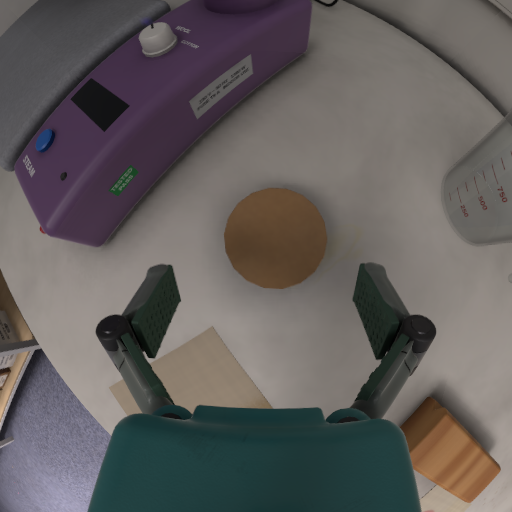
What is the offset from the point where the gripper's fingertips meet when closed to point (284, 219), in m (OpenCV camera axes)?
(0.017, -0.043, 0.068)

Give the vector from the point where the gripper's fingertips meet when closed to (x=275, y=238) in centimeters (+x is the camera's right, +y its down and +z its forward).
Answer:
(1.0, -2.7, 6.6)

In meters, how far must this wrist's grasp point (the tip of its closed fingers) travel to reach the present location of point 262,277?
0.06

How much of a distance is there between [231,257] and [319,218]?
76mm

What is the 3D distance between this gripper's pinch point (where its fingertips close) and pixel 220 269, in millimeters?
114

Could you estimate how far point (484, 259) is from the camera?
224mm

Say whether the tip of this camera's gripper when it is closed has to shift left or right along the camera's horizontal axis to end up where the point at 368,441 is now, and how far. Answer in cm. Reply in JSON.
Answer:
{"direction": "right", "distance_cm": 1.9}

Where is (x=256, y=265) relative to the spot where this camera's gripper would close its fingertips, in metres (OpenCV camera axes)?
(-0.005, -0.007, 0.065)

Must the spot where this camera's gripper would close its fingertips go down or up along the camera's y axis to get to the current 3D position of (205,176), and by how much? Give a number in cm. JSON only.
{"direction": "up", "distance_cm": 9.5}

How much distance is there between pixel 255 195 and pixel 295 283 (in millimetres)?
77

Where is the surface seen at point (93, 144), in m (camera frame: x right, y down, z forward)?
(-0.132, -0.090, 0.170)

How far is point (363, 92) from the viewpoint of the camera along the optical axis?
0.26 metres

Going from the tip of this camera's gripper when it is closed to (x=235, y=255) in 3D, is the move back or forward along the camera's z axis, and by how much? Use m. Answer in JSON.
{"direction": "forward", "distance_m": 0.067}

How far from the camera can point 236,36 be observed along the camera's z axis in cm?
17.5

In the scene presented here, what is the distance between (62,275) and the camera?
0.834 feet

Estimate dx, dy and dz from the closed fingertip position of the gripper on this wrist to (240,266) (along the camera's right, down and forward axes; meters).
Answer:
(-0.017, -0.006, 0.066)

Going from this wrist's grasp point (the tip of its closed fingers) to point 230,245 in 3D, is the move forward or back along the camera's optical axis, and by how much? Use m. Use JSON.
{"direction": "forward", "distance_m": 0.068}

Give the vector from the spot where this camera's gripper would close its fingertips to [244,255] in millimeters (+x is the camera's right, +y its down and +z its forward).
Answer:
(-14, -14, 66)

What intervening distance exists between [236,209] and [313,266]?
76mm

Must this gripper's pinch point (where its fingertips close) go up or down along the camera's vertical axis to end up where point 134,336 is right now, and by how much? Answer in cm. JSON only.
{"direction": "down", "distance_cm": 2.0}
